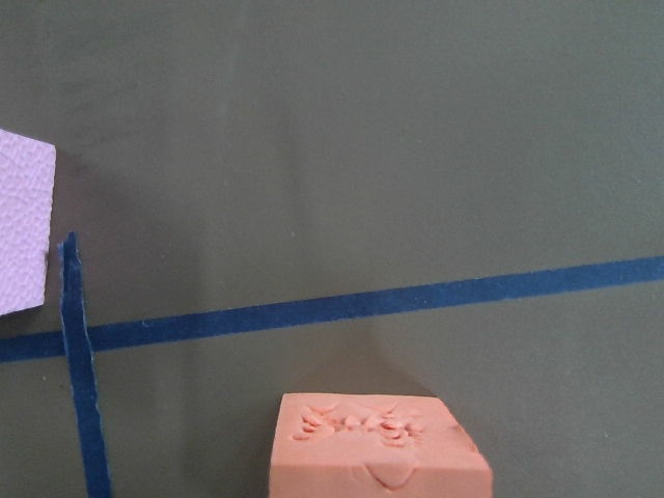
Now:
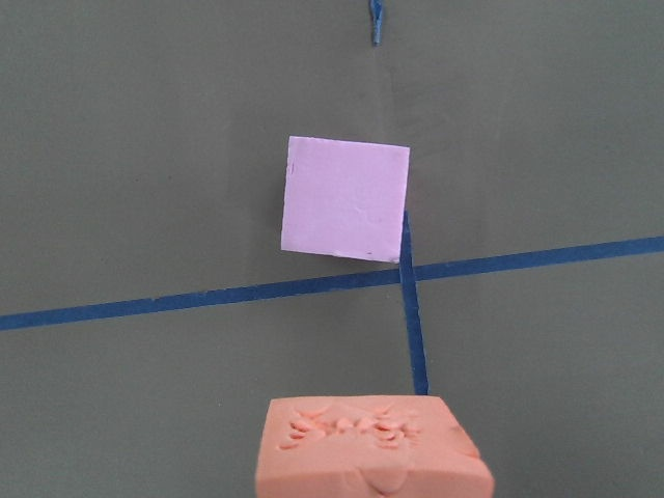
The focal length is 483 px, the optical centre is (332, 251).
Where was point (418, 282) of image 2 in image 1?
[95, 354]
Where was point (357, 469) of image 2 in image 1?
moved
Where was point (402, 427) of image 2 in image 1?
moved
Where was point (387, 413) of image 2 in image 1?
moved
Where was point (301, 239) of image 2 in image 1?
out of view
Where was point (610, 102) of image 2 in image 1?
[403, 61]
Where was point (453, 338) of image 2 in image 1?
[157, 447]
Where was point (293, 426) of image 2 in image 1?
moved
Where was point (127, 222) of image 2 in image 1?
out of view
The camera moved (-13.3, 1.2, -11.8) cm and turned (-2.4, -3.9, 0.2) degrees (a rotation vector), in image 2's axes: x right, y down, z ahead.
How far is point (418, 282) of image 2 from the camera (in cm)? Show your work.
In image 1: (95, 354)
Lens distortion: small
Corrected for the turn = (95, 354) rotated by (2.4, 3.9, -0.2) degrees = (137, 331)
Disparity in x = 137 - 418 = -281 px
Pixels from centre = 137 - 332 = -195 px
Depth = (focal length · move right - pixels from centre · move ahead) / disparity = (483 · (-13.3) - (-195) · (-11.8)) / (-281) = (-6423.9 - 2301) / (-281) = -8724.9 / (-281) = 31.0 cm
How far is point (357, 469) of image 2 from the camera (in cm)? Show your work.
In image 1: it moved, so can't triangulate
Estimated depth ≈ 11.6 cm
